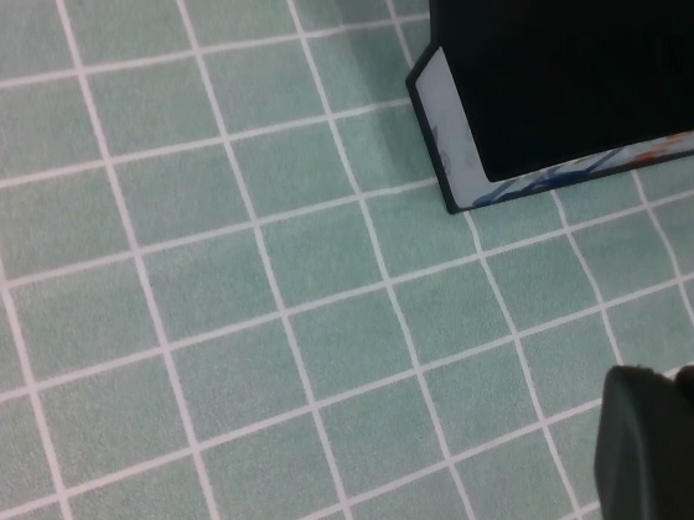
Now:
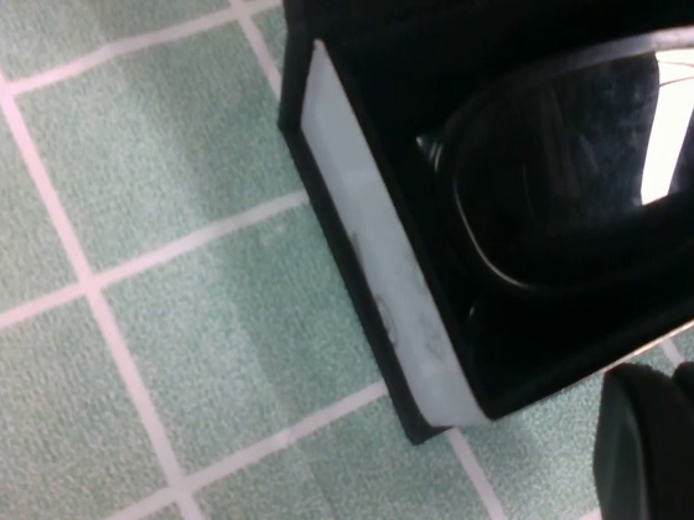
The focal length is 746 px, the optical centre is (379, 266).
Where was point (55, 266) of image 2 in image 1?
[312, 112]
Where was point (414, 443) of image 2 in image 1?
[449, 214]
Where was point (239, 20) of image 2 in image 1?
[394, 24]
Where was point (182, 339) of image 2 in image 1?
[360, 153]
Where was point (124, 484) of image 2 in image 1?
[333, 202]
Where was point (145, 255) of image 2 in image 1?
[348, 116]
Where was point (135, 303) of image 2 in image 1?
[342, 134]
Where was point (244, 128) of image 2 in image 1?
[393, 71]
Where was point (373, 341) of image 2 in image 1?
[438, 170]
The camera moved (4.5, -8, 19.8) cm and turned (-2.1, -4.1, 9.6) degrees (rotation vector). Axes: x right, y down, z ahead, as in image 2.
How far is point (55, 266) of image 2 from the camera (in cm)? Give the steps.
Same point in image 1: (312, 112)
Lens distortion: small
Without the rotation = (312, 112) rotated by (2.1, 4.1, -9.6) degrees = (338, 93)
Parallax in x = 338 - 55 = 283 px
Pixels from centre = 338 - 379 = -41 px
Depth = (focal length * move right - pixels from centre * move ahead) / parallax = (746 * 4.5 - (-41) * 19.8) / 283 = (3357 - (-811.8)) / 283 = 4168.8 / 283 = 14.7 cm
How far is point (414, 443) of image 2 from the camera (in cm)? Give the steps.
Same point in image 1: (449, 214)
Lens distortion: small
Without the rotation = (449, 214) rotated by (2.1, 4.1, -9.6) degrees = (491, 170)
Parallax in y = 170 - 443 = -273 px
Pixels from centre = 170 - 266 = -96 px
Depth = (focal length * move down - pixels from centre * move ahead) / parallax = (746 * (-8) - (-96) * 19.8) / (-273) = (-5968 - (-1900.8)) / (-273) = -4067.2 / (-273) = 14.9 cm
